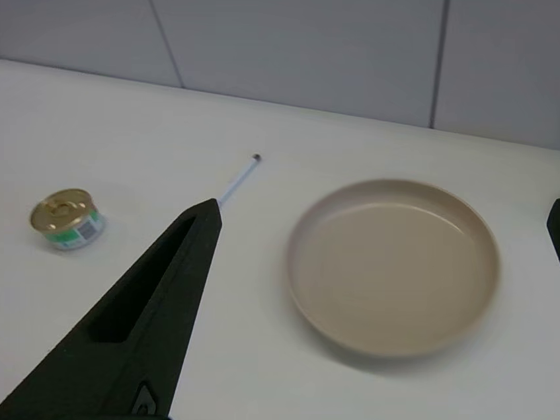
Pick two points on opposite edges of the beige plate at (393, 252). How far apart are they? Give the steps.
True span ≈ 20.7 cm
Opposite edges: (287, 268), (498, 268)
Span in the image = 498 - 287 = 211 px
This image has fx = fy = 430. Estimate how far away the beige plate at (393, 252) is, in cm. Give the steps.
Distance from the camera = focal length · true span / span in the image = 430 · 20.7 / 211 = 42.2 cm
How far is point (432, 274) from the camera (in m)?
0.43
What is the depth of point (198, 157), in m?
0.58
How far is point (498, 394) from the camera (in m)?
0.35
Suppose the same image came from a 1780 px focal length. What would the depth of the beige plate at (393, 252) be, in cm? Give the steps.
Distance from the camera = focal length · true span / span in the image = 1780 · 20.7 / 211 = 174.6 cm
